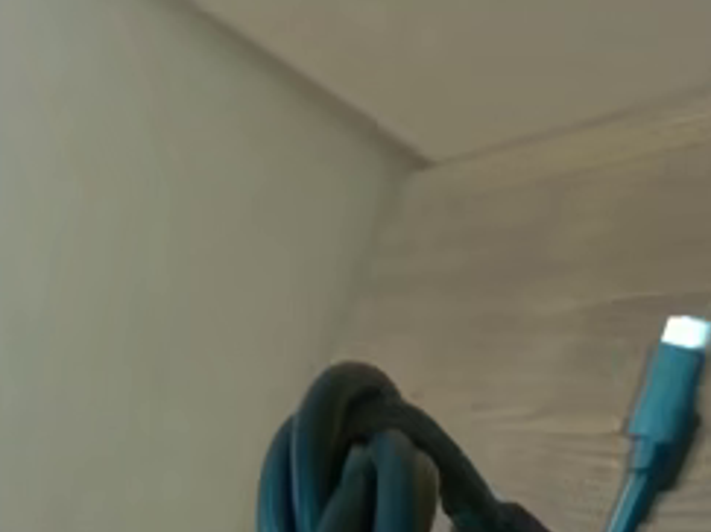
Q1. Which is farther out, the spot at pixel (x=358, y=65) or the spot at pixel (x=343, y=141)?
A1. the spot at pixel (x=343, y=141)

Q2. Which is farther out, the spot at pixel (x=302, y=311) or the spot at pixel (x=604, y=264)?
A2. the spot at pixel (x=302, y=311)

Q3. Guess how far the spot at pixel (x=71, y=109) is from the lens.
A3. 94 cm

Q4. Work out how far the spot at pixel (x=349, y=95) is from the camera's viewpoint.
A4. 98 cm

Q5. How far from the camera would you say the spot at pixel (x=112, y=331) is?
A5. 94 cm

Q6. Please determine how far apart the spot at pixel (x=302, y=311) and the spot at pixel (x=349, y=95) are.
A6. 23 cm

